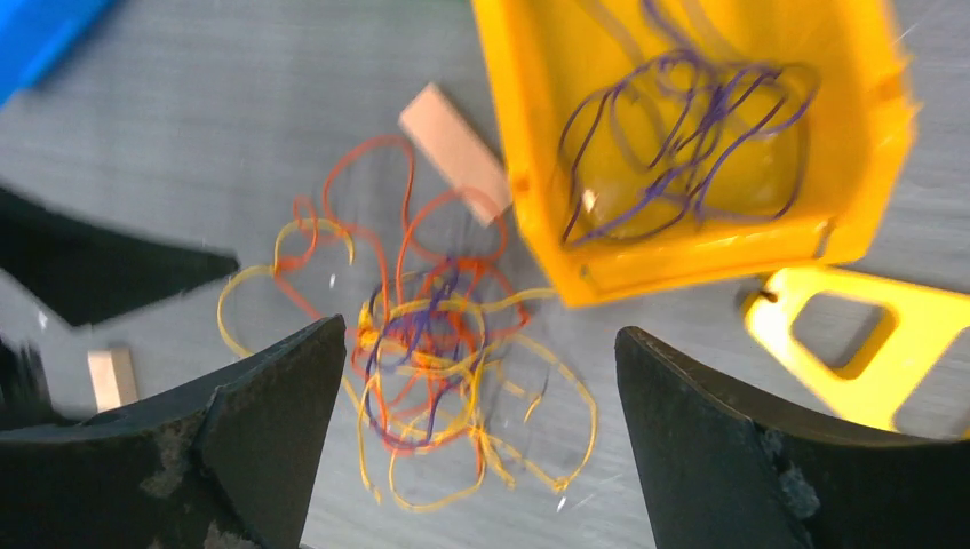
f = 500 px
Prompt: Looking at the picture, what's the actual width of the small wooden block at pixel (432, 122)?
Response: about 26 mm

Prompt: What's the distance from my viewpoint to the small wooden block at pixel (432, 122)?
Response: about 256 mm

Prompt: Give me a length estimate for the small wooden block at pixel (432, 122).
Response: about 75 mm

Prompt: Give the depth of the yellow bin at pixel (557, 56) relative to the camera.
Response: about 241 mm

